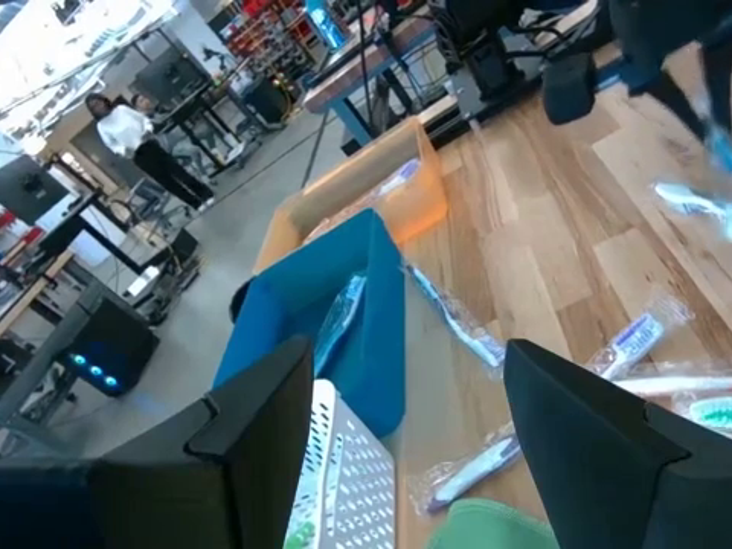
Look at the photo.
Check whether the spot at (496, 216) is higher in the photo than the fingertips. yes
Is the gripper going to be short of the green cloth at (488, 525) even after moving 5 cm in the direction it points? yes
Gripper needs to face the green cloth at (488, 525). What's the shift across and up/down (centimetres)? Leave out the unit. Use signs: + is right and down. (5.4, 17.2)
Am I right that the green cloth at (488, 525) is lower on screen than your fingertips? yes
